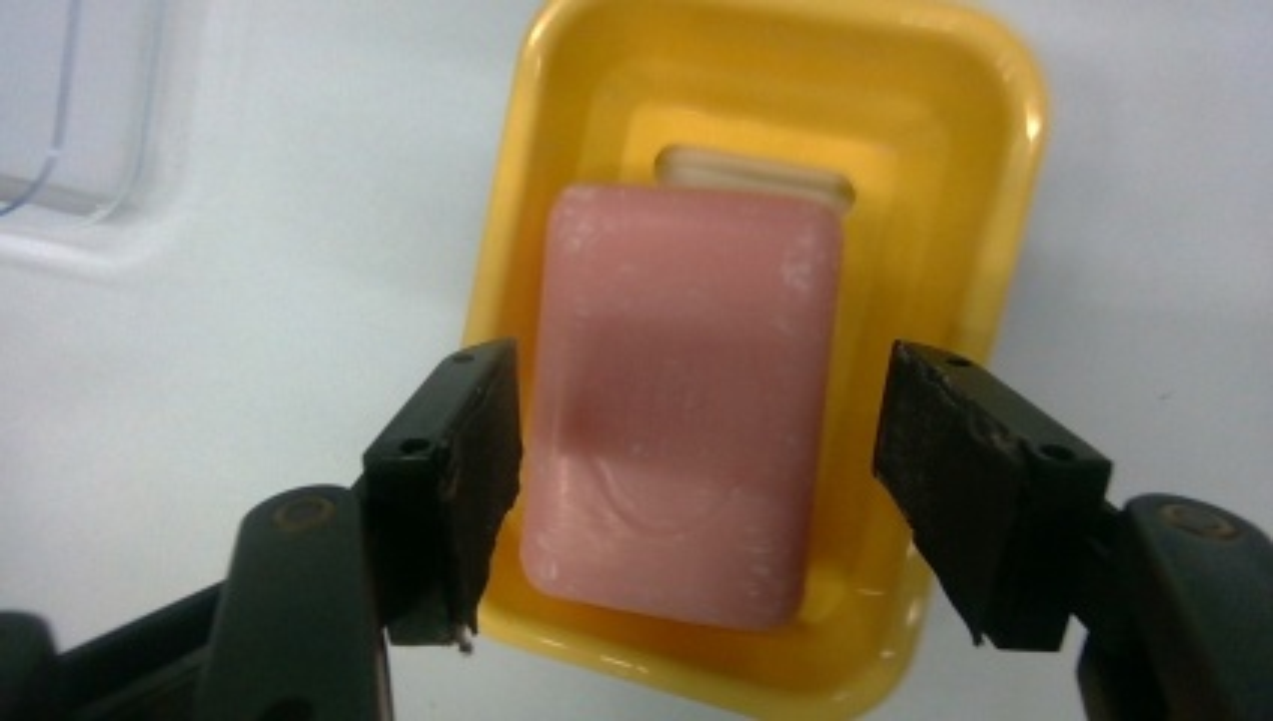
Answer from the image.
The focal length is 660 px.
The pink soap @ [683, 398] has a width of 4.2 centimeters.
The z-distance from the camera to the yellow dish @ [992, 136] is 10.9 centimeters.
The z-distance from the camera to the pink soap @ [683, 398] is 9.4 centimeters.
